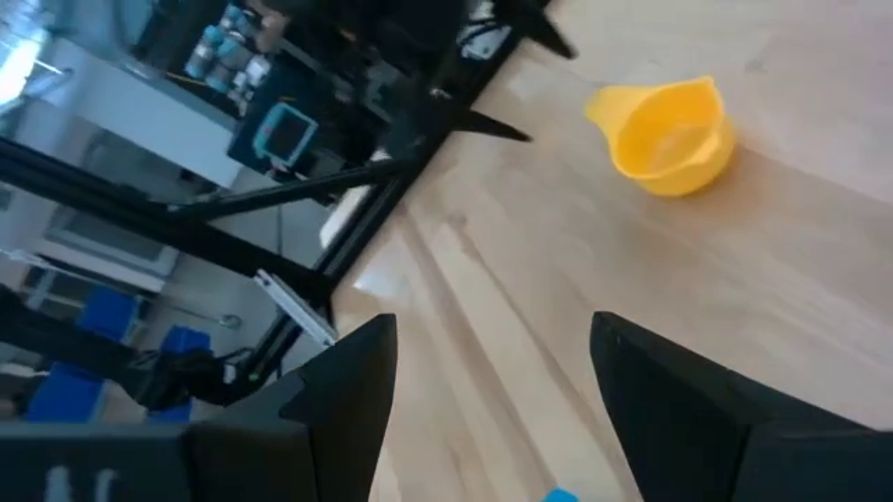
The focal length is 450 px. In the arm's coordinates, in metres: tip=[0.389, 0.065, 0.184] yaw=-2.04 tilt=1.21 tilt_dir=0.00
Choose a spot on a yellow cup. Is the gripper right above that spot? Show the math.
Yellow cup: pixel (664, 124)
Where the gripper would land: (788, 448)
Gap right in the image ≈ 0.010 m (measured parallel to the ground, though from here the point appears left of the landing spot)
Gap up in the image ≈ 0.211 m
Image right, in the arm's axes = (cos(yaw), sin(yaw)) = (cos(-2.04), sin(-2.04)) = (-0.452, -0.892)
Image up, in the arm's axes = (-sin(yaw), cos(yaw)) = (0.892, -0.452)
Move = gap right × image right + gap up × image up = 0.010 × (-0.452, -0.892) + 0.211 × (0.892, -0.452) = (0.184, -0.104) m
New position = tip + move = (0.389, 0.065) + (0.184, -0.104) = (0.573, -0.039) m
Length of the move = √(0.184² + (-0.104)²) = 0.211 m
Lined up (within 0.02 m)? 0.211 ≥ 0.02, so no
